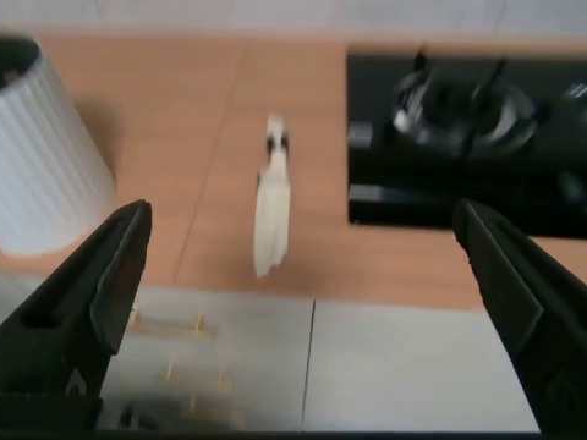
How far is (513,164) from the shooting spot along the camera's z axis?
55.1 cm

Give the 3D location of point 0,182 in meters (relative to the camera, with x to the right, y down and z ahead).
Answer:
(-0.280, -0.036, 0.370)

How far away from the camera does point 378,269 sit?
0.448m

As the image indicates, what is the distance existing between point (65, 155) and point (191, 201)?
145 millimetres

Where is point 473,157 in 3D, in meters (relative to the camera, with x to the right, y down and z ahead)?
(0.243, -0.085, 0.554)

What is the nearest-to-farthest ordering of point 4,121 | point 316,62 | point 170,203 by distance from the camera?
point 4,121 → point 170,203 → point 316,62

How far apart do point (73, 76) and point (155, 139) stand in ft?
0.724

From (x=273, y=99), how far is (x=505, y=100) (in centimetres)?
34.6

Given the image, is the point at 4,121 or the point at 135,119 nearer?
the point at 4,121

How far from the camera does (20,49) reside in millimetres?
391

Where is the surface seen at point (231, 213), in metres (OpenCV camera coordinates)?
(-0.074, -0.008, 0.479)

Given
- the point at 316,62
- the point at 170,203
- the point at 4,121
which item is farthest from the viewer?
the point at 316,62

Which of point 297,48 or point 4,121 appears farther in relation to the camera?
point 297,48

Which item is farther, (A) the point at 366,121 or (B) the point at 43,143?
(A) the point at 366,121

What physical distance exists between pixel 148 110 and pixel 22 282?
0.295m

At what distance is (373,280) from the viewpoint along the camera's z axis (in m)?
0.442

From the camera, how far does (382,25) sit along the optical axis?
0.803m

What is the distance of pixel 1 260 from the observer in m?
0.437

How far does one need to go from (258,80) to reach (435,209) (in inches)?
13.25

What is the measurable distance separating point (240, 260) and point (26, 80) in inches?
10.56

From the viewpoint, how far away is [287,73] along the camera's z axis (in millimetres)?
644

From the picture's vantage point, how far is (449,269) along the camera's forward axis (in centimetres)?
45.0

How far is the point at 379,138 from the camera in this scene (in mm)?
561
